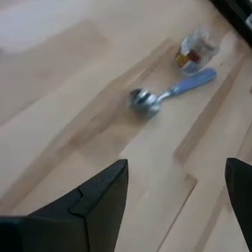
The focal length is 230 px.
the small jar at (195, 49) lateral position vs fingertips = 3.4 centimeters to the right
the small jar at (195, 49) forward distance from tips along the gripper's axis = 18.9 centimeters
